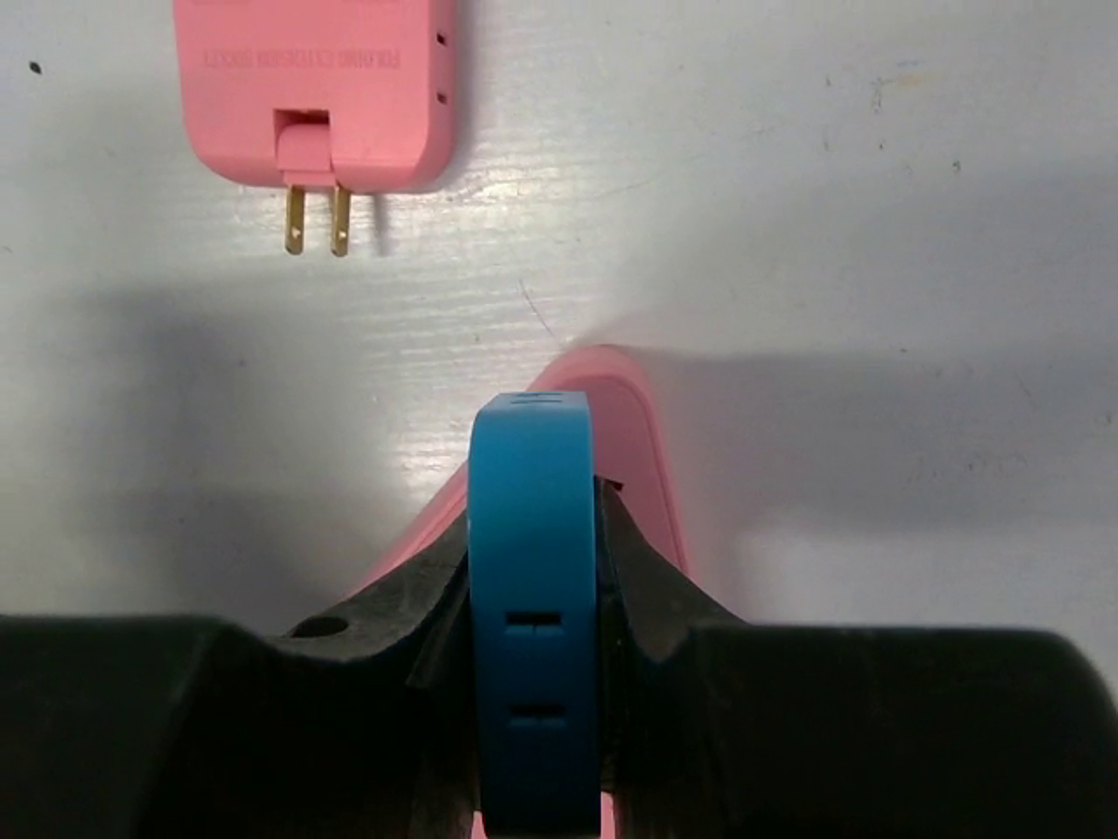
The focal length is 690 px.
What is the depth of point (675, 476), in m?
0.169
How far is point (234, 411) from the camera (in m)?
0.188
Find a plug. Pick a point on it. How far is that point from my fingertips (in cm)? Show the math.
Where the fingertips would meet: at (547, 501), depth ~ 14.9 cm
Plug: at (308, 95), depth ~ 14.3 cm
Forward = object depth - fingertip depth = 14.3 - 14.9 = -0.6 cm
Right of the fingertips ~ -5.0 cm
Down from the fingertips ~ -8.6 cm
Distance = sqrt(forward**2 + right**2 + down**2) = sqrt((-0.6)**2 + (-5.0)**2 + (-8.6)**2) = 10.0 cm
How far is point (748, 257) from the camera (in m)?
0.152
